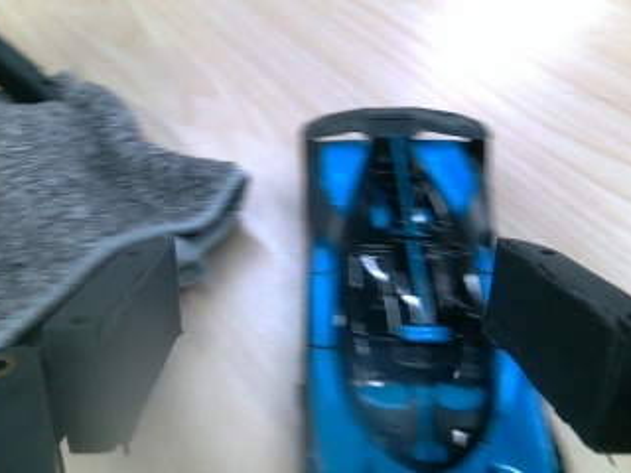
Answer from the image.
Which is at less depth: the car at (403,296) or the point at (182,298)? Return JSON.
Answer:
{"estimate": "car at (403,296)"}
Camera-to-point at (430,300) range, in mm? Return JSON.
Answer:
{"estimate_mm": 125}
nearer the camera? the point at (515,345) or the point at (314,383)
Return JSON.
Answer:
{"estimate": "point at (515,345)"}
